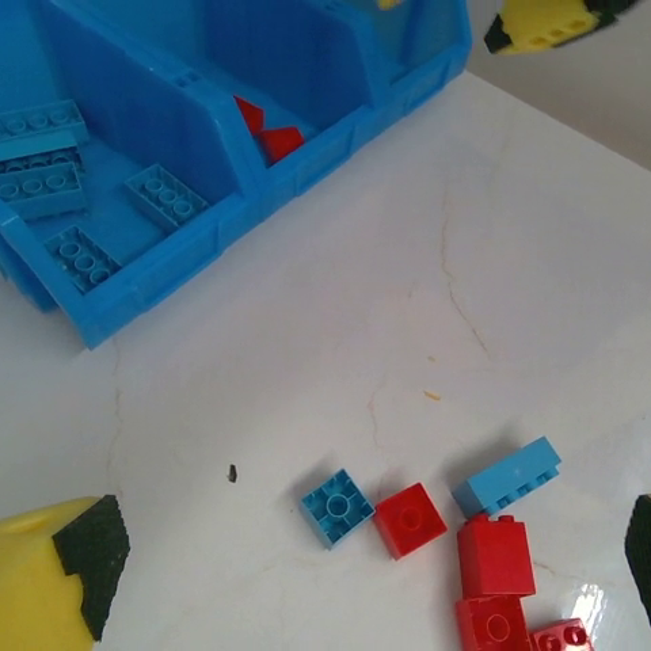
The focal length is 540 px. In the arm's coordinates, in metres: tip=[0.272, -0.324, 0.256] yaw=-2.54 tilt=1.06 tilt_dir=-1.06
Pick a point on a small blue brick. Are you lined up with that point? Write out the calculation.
Small blue brick: pixel (337, 507)
Spot straight below the gripper: (304, 636)
Error right in the image ~ 0.014 m
Error up in the image ~ 0.065 m
Image right, in the arm's axes = (cos(yaw), sin(yaw)) = (cos(-2.54), sin(-2.54)) = (-0.824, -0.566)
Image up, in the arm's axes = (-sin(yaw), cos(yaw)) = (0.566, -0.824)
Move = error right * image right + error up * image up = 0.014 * (-0.824, -0.566) + 0.065 * (0.566, -0.824) = (0.025, -0.061) m
Target = tip + move = (0.272, -0.324) + (0.025, -0.061) = (0.297, -0.385) m
Distance to move = sqrt(0.025**2 + (-0.061)**2) = 0.066 m
Lined up (within 0.02 m)? 0.066 >= 0.02, so no
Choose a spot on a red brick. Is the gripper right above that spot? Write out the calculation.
Red brick: pixel (411, 520)
Spot straight below the gripper: (304, 636)
Error right in the image ~ 0.058 m
Error up in the image ~ 0.058 m
Image right, in the arm's axes = (cos(yaw), sin(yaw)) = (cos(-2.54), sin(-2.54)) = (-0.824, -0.566)
Image up, in the arm's axes = (-sin(yaw), cos(yaw)) = (0.566, -0.824)
Move = error right * image right + error up * image up = 0.058 * (-0.824, -0.566) + 0.058 * (0.566, -0.824) = (-0.015, -0.081) m
Target = tip + move = (0.272, -0.324) + (-0.015, -0.081) = (0.257, -0.405) m
Distance to move = sqrt((-0.015)**2 + (-0.081)**2) = 0.082 m
Lined up (within 0.02 m)? 0.082 >= 0.02, so no
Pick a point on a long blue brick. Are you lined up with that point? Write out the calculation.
Long blue brick: pixel (507, 475)
Spot straight below the gripper: (304, 636)
Error right in the image ~ 0.116 m
Error up in the image ~ 0.084 m
Image right, in the arm's axes = (cos(yaw), sin(yaw)) = (cos(-2.54), sin(-2.54)) = (-0.824, -0.566)
Image up, in the arm's axes = (-sin(yaw), cos(yaw)) = (0.566, -0.824)
Move = error right * image right + error up * image up = 0.116 * (-0.824, -0.566) + 0.084 * (0.566, -0.824) = (-0.048, -0.135) m
Target = tip + move = (0.272, -0.324) + (-0.048, -0.135) = (0.224, -0.459) m
Distance to move = sqrt((-0.048)**2 + (-0.135)**2) = 0.143 m
Lined up (within 0.02 m)? 0.143 >= 0.02, so no
